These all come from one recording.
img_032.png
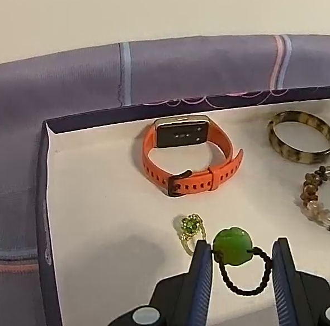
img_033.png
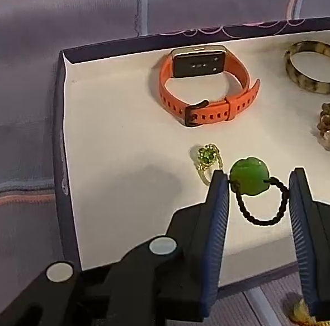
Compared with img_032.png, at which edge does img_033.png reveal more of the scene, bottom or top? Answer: bottom
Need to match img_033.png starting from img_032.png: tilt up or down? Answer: down
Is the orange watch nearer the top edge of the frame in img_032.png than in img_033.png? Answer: no
